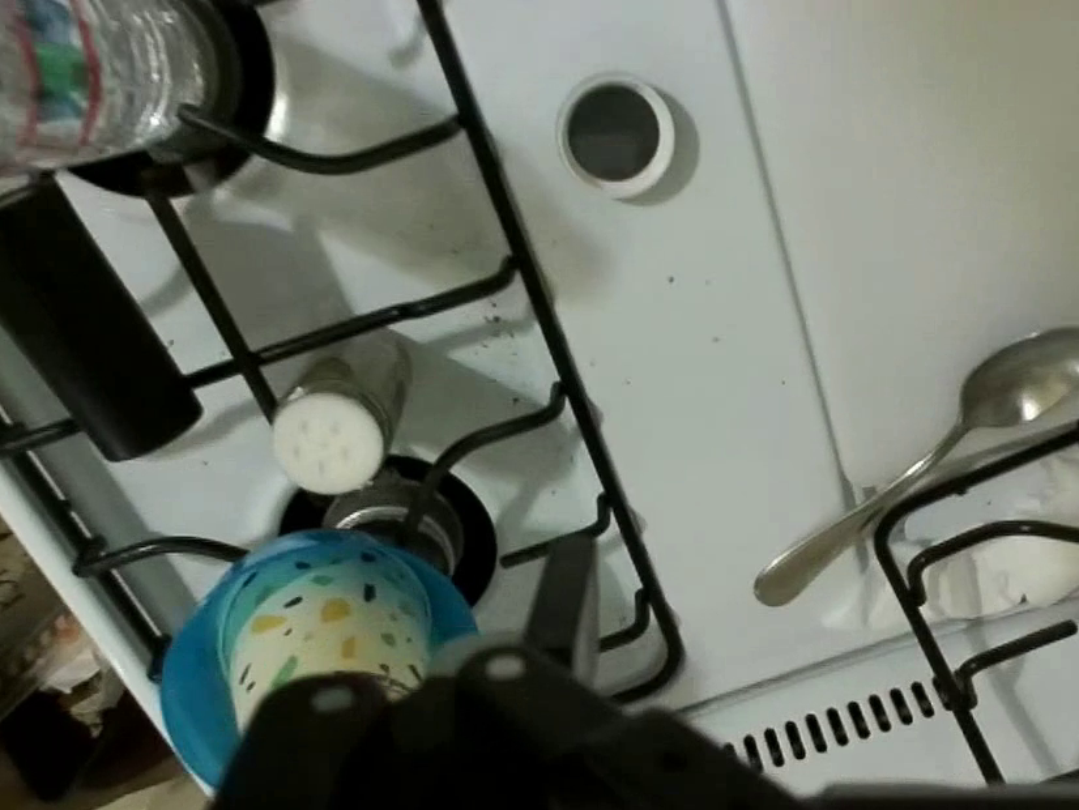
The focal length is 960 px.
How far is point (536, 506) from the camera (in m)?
0.459
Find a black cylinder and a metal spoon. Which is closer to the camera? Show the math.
Black cylinder: at (21, 250), depth ≈ 30.6 cm
Metal spoon: at (1032, 374), depth ≈ 40.4 cm
Compare the depths: 30.6 < 40.4
Answer: black cylinder
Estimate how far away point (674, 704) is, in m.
0.492
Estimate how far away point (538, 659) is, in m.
0.117
